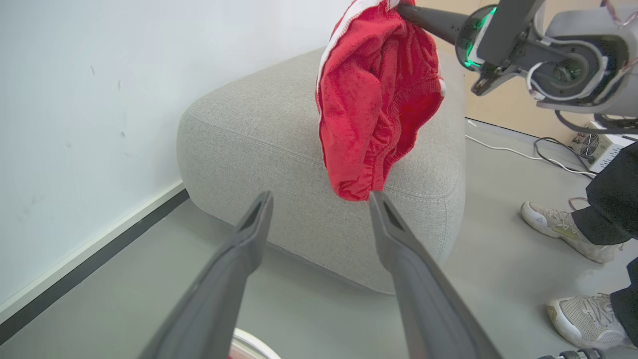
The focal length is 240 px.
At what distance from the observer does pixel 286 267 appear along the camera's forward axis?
58.0 cm

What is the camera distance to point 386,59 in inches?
9.82

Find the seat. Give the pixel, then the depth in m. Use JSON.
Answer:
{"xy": [249, 130], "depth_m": 0.409}

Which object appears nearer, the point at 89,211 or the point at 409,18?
the point at 409,18

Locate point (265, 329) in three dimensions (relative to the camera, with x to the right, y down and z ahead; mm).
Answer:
(-112, 281, 477)

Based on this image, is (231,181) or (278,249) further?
(278,249)

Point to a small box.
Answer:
(598, 150)

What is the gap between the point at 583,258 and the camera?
0.679 metres

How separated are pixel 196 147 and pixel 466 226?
30.39 inches

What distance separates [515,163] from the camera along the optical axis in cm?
106.1

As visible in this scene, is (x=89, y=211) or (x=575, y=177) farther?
(x=575, y=177)

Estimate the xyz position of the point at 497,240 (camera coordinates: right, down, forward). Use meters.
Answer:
(0.538, 0.151, 0.713)

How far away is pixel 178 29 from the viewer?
0.500 metres

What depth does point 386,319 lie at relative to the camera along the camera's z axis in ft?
1.694

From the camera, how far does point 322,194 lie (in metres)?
0.380

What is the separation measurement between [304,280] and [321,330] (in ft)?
0.372

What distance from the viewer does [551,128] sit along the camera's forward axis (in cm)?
121.8

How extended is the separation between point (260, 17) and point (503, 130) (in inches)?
54.18

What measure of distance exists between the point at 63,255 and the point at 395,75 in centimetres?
66.8
